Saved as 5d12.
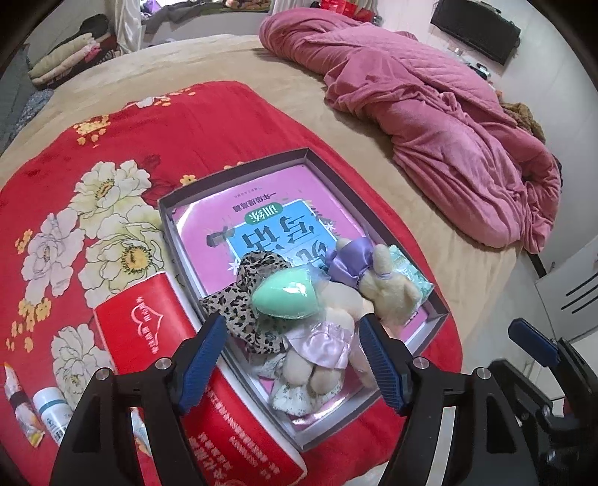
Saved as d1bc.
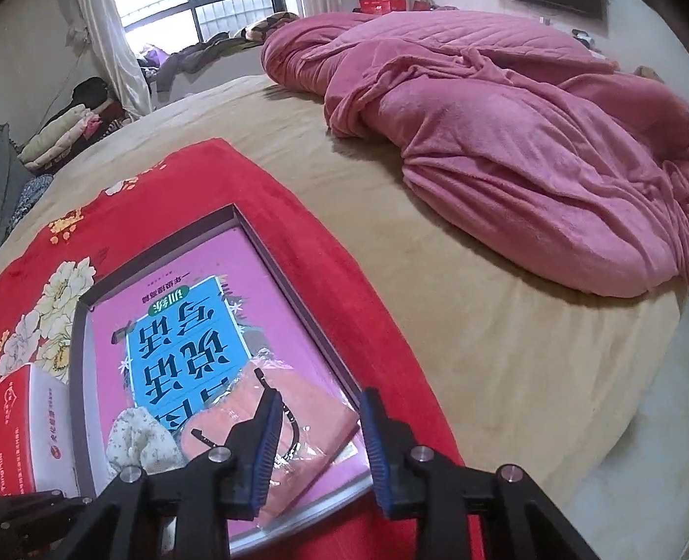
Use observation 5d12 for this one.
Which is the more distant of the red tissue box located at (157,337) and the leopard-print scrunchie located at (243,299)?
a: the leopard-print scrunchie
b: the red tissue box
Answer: a
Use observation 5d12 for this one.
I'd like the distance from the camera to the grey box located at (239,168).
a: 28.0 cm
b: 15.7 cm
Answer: a
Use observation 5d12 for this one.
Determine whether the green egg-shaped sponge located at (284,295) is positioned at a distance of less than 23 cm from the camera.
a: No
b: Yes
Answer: b
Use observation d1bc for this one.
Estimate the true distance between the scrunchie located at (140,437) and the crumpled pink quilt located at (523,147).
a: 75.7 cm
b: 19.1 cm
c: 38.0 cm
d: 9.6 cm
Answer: c
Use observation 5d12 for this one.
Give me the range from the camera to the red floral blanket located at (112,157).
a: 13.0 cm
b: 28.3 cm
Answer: b
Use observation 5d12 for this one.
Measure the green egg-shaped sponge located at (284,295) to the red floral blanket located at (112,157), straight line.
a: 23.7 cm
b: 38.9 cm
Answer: b
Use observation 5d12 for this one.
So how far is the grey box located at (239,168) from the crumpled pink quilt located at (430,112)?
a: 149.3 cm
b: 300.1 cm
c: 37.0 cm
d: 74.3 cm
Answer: c
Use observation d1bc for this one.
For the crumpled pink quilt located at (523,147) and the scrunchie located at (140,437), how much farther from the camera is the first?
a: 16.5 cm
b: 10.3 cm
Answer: b
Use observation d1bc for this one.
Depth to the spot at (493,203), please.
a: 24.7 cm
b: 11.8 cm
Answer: a
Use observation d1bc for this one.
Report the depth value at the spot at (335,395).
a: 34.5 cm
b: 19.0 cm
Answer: b
